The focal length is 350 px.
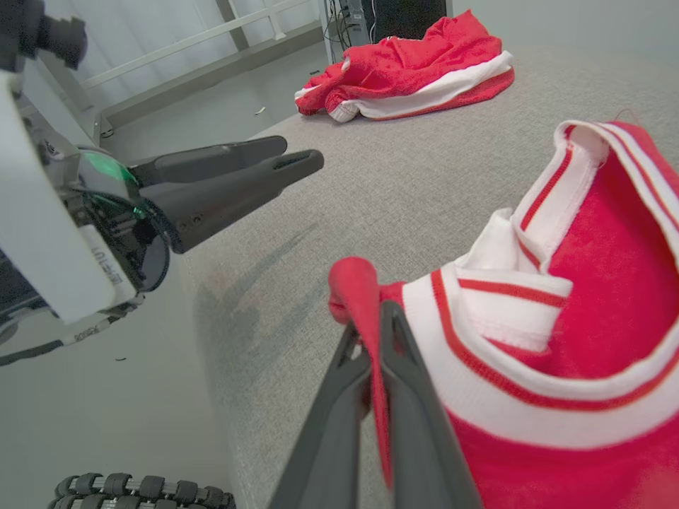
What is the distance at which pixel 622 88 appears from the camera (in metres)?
0.26

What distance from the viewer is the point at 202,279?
27.0 cm

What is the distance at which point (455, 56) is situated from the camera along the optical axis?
0.34 meters

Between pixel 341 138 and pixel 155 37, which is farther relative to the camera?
pixel 155 37

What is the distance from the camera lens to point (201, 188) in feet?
0.48

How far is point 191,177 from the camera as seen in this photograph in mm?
195

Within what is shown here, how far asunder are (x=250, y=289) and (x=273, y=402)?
85 millimetres

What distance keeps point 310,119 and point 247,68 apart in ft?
7.46

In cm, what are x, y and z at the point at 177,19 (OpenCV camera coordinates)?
(-92.9, -135.8, 218.1)

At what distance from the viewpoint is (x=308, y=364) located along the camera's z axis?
178mm

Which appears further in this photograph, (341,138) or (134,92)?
(134,92)

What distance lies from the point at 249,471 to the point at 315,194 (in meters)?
0.19

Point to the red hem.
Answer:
(356, 283)

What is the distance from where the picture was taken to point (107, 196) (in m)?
0.13

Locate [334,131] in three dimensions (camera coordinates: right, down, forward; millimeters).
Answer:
(-4, -123, 360)

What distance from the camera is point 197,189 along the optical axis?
0.15 meters

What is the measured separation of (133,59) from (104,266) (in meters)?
2.61

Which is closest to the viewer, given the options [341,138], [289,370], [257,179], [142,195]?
[142,195]
